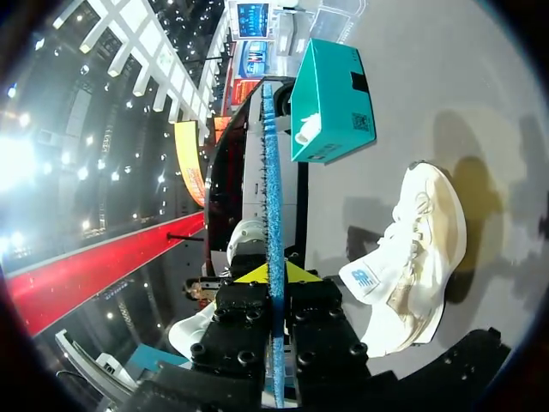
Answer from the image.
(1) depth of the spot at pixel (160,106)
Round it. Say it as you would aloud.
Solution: Five hundred one centimetres
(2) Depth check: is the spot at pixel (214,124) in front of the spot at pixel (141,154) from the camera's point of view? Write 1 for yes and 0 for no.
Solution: 0
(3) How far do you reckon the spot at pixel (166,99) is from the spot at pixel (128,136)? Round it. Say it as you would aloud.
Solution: Two hundred thirty-two centimetres
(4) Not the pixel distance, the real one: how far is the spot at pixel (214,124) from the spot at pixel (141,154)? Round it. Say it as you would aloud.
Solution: Three hundred six centimetres
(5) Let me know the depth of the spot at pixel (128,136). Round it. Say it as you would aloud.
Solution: Three hundred eighty-six centimetres
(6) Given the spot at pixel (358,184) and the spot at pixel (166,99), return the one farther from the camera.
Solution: The spot at pixel (166,99)
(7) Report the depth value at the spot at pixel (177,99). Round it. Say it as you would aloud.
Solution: Five hundred seventy centimetres
